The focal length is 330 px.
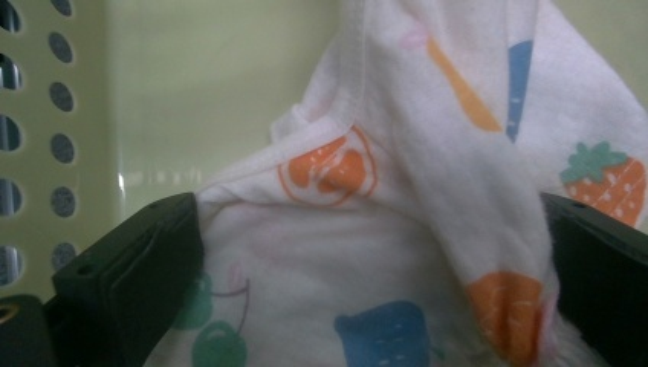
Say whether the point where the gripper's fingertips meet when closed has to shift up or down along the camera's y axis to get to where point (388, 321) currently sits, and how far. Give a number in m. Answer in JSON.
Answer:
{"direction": "down", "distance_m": 0.029}

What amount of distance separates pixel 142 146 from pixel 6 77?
3.9 centimetres

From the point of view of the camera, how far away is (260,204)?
90 mm

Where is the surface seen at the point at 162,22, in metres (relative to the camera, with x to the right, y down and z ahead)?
(-0.058, -0.057, 0.117)

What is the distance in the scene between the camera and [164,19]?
117mm

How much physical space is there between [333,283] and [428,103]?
2.03 inches

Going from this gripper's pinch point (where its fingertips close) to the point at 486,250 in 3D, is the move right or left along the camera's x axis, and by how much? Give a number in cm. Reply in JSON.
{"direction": "right", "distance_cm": 2.8}

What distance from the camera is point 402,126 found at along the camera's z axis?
8.0cm

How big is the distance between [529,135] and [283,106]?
0.073m

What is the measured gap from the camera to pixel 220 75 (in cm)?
11.5

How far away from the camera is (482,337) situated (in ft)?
0.274

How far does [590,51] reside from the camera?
0.285ft

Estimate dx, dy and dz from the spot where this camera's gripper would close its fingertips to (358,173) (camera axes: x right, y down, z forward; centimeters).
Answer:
(-0.1, -1.0, -2.9)

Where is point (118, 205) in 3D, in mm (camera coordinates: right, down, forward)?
(-69, 7, 111)

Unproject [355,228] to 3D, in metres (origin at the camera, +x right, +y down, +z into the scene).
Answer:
(0.008, 0.012, 0.088)

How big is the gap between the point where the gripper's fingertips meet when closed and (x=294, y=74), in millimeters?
49

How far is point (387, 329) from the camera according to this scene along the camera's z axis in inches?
3.45

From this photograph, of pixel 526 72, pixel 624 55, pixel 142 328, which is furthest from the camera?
pixel 624 55

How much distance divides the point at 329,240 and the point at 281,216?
0.57 inches

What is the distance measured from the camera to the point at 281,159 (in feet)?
0.288

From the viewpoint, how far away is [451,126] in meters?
0.077

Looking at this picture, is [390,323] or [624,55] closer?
[390,323]

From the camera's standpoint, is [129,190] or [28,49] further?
[129,190]

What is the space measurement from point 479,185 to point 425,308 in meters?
0.035

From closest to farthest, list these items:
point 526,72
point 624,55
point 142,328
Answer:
1. point 142,328
2. point 526,72
3. point 624,55

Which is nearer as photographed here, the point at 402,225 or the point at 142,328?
the point at 142,328

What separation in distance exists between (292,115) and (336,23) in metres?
0.045
